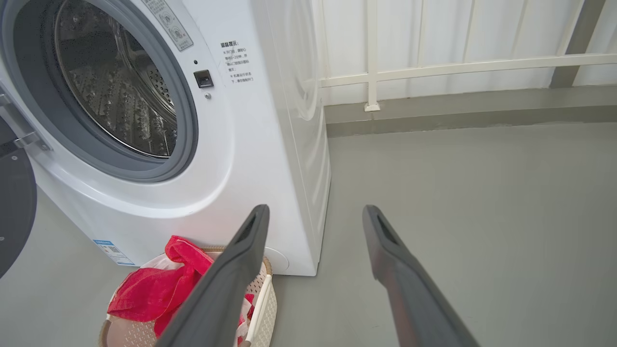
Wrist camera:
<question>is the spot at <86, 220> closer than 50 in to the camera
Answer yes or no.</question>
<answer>Yes.</answer>
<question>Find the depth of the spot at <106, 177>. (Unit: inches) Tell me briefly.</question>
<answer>Approximately 18.7 in.</answer>
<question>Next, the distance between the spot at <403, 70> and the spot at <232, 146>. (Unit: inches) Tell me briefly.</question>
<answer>Estimated: 37.7 in.</answer>
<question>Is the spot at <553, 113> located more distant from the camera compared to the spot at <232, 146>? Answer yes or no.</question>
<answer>Yes.</answer>
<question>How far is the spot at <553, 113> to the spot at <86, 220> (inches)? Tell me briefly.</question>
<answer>~63.5 in</answer>
